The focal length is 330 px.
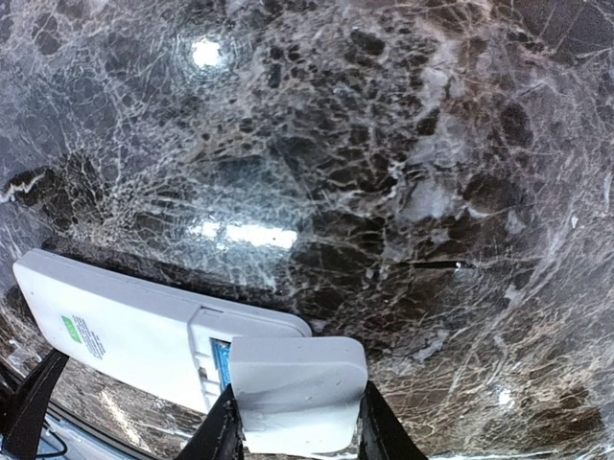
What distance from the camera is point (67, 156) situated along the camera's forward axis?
0.10 metres

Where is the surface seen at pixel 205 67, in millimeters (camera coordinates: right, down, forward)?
(-23, -41, 73)

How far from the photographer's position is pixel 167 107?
0.261 feet

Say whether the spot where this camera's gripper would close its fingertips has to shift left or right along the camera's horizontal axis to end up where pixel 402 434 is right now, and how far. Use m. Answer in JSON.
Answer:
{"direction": "right", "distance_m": 0.024}

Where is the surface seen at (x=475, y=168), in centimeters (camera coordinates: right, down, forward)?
(4.2, -1.5, 6.9)

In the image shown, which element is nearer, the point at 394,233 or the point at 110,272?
the point at 394,233

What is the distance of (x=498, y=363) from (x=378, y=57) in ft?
0.34

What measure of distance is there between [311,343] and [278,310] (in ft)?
0.07

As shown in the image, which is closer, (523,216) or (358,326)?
(523,216)

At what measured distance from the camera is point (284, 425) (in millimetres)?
88

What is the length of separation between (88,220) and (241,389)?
3.24 inches

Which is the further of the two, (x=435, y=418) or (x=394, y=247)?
(x=435, y=418)

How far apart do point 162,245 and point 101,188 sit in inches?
1.18

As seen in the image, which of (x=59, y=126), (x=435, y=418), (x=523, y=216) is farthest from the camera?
(x=435, y=418)

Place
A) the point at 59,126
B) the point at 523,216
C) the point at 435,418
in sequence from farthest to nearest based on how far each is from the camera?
the point at 435,418 > the point at 59,126 > the point at 523,216

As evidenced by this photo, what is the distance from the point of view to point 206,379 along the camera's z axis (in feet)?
0.34

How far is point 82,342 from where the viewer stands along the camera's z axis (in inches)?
4.59

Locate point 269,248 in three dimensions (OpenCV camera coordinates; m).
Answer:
(-0.008, 0.005, 0.092)

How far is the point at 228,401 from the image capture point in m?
0.08

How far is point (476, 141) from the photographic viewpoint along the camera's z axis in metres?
0.07

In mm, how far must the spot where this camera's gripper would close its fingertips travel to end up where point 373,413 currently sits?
27

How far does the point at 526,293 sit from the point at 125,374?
0.15 meters

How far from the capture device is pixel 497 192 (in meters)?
0.07

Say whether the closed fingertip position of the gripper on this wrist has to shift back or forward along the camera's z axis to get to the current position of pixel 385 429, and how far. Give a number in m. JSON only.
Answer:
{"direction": "back", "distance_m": 0.025}

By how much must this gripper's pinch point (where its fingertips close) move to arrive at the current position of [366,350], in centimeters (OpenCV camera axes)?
(2.2, -1.3, 0.8)

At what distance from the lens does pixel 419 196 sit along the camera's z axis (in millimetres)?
75

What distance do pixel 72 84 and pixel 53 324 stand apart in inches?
4.14
